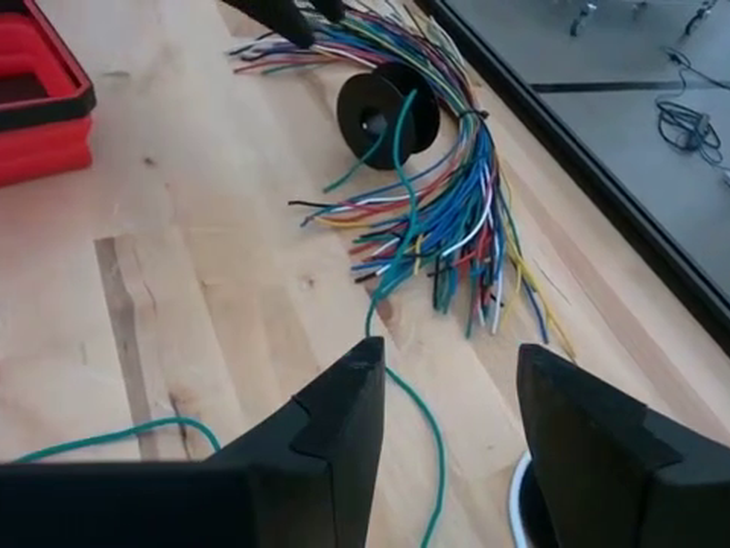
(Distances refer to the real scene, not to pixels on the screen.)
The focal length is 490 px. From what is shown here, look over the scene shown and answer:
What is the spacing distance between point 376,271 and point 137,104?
0.207 m

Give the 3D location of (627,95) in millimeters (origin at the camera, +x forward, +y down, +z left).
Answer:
(2305, -879, -1291)

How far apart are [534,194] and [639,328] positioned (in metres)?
0.132

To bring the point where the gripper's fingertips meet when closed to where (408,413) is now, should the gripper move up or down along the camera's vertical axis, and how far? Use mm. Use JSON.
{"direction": "down", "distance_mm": 52}

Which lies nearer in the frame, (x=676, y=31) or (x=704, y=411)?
(x=704, y=411)

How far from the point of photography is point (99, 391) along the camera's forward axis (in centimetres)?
22.9

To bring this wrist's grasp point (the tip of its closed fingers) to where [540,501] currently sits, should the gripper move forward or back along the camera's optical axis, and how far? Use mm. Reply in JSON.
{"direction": "forward", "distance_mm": 123}

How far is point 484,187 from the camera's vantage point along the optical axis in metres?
0.346

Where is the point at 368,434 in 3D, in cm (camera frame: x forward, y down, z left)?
(8.3, 2.7, -0.1)

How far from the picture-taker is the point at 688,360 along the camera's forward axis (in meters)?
0.312

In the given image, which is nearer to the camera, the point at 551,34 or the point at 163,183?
the point at 163,183

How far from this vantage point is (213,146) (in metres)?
0.342

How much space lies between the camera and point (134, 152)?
1.063 ft

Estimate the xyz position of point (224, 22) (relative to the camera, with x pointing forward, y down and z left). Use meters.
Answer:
(0.443, -0.221, 0.122)

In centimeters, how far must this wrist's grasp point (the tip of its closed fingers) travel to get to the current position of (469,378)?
17.1

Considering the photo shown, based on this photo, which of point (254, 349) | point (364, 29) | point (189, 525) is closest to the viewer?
point (189, 525)

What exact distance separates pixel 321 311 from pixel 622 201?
26.3 cm

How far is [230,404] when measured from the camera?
237 mm

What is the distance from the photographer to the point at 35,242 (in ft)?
0.885

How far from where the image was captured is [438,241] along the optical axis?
314 millimetres

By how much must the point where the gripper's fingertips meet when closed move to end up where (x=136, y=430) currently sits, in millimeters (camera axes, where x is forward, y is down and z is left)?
(114, 49, 119)

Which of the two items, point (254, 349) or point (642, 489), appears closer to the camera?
point (642, 489)

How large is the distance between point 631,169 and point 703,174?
1.292 ft

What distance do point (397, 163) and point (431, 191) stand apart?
0.031m

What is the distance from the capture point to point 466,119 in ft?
1.324

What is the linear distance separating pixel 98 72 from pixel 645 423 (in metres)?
0.410

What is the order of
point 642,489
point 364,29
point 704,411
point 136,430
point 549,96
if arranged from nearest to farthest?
point 642,489, point 136,430, point 704,411, point 364,29, point 549,96
